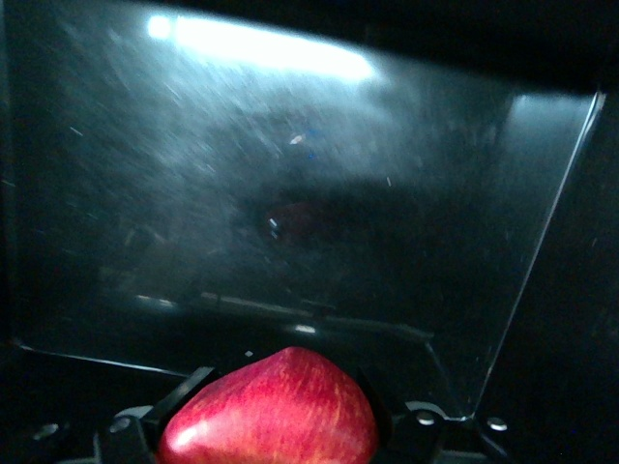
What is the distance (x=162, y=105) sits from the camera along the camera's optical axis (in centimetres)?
19.8

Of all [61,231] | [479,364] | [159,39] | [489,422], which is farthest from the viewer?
[479,364]

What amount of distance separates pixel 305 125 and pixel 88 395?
0.212 meters

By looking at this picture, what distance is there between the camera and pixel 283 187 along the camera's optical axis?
212 millimetres

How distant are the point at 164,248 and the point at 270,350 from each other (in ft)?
0.306

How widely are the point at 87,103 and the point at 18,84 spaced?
36 mm

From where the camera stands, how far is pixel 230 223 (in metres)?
0.220

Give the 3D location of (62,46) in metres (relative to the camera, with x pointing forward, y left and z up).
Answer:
(0.189, 0.127, 0.096)

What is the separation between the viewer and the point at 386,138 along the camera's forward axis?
0.202 m

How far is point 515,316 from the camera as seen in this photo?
0.753 ft

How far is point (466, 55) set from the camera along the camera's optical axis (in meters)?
0.186

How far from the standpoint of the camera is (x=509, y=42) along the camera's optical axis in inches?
7.04

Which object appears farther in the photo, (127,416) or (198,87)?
(198,87)

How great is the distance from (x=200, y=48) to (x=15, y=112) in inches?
4.24

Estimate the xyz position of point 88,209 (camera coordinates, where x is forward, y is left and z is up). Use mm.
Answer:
(218, 131, 16)

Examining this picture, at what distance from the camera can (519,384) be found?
0.218 meters

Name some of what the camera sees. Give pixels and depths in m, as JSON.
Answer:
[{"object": "black box", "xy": [290, 193], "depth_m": 0.213}]

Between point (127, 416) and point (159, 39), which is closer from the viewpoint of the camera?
point (127, 416)
